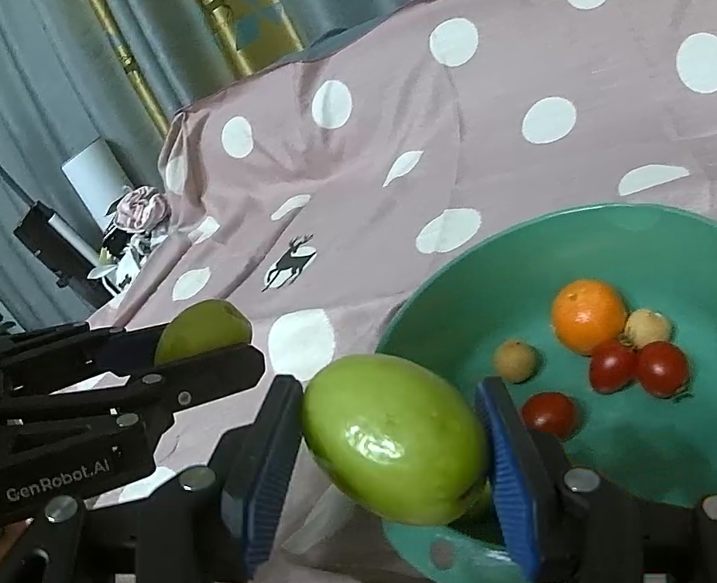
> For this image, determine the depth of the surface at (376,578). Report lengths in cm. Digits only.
19.4
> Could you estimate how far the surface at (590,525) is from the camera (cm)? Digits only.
6.3
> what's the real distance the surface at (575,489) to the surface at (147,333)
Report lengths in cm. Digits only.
17.8
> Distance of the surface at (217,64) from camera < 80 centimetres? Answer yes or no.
no
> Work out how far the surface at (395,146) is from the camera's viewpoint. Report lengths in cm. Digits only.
63.7
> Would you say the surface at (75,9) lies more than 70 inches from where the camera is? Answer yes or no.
no
